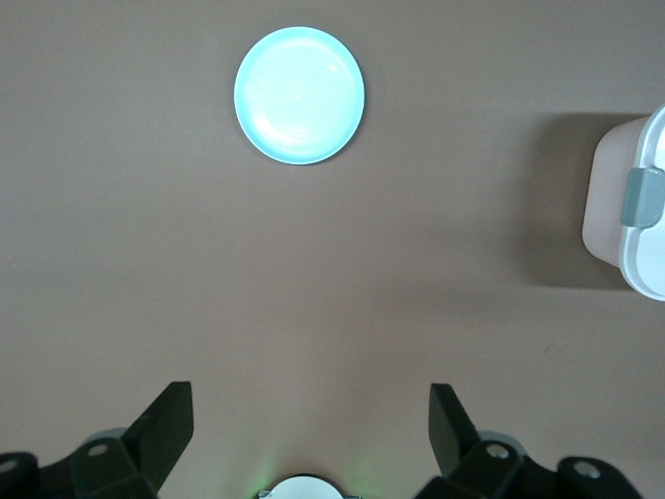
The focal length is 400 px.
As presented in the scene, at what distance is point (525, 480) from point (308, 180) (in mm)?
543

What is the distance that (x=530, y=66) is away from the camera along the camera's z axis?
56.2cm

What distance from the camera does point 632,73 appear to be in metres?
0.559

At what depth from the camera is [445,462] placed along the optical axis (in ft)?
0.419

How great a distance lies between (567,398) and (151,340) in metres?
0.699

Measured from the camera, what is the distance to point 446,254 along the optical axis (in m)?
0.621

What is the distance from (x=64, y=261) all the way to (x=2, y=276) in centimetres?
11.2

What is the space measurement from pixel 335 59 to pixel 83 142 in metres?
0.400

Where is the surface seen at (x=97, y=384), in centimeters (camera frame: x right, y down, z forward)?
(-41.3, 22.5, 69.1)

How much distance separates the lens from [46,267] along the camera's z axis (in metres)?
0.652

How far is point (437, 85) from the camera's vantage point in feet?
1.881

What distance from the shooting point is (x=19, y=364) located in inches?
27.13

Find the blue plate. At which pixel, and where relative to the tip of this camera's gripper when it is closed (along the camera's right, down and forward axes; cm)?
(299, 96), offset (-4.1, -28.9, 41.2)

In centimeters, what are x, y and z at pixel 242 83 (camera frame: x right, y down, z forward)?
(-13.2, -24.2, 57.0)

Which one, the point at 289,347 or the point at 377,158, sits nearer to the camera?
the point at 377,158

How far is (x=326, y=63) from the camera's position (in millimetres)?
565

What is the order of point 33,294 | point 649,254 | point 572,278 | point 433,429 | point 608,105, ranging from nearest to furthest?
point 433,429, point 649,254, point 608,105, point 572,278, point 33,294

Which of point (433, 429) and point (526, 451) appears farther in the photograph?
point (526, 451)
